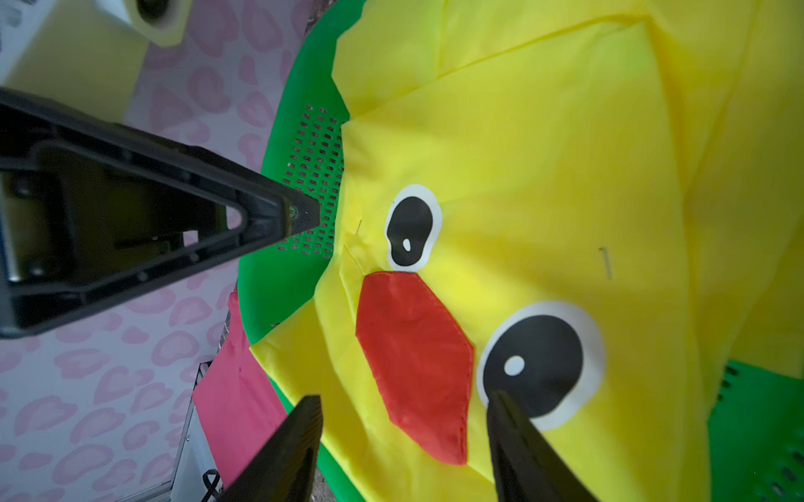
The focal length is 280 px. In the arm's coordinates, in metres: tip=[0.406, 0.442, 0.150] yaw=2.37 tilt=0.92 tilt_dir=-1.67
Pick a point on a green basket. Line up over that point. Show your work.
Green basket: pixel (300, 162)
Going straight down, the gripper lands at: (472, 382)
Gap right in the image ~ -0.156 m
Gap up in the image ~ 0.156 m
Image right, in the arm's axes = (cos(yaw), sin(yaw)) = (cos(2.37), sin(2.37)) = (-0.717, 0.697)
Image up, in the arm's axes = (-sin(yaw), cos(yaw)) = (-0.697, -0.717)
Move = gap right * image right + gap up * image up = -0.156 * (-0.717, 0.697) + 0.156 * (-0.697, -0.717) = (0.003, -0.221) m
Target = tip + move = (0.406, 0.442) + (0.003, -0.221) = (0.409, 0.221) m
Length of the move = sqrt(0.003**2 + (-0.221)**2) = 0.221 m
Lined up before moving (within 0.02 m)? 0.221 >= 0.02, so no
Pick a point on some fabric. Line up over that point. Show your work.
Fabric: pixel (584, 133)
Going straight down, the gripper lands at: (472, 382)
Gap right in the image ~ 0.058 m
Gap up in the image ~ 0.098 m
Image right, in the arm's axes = (cos(yaw), sin(yaw)) = (cos(2.37), sin(2.37)) = (-0.717, 0.697)
Image up, in the arm's axes = (-sin(yaw), cos(yaw)) = (-0.697, -0.717)
Move = gap right * image right + gap up * image up = 0.058 * (-0.717, 0.697) + 0.098 * (-0.697, -0.717) = (-0.110, -0.030) m
Target = tip + move = (0.406, 0.442) + (-0.110, -0.030) = (0.296, 0.412) m
Length of the move = sqrt((-0.110)**2 + (-0.030)**2) = 0.114 m
Lined up before moving (within 0.02 m)? 0.114 >= 0.02, so no
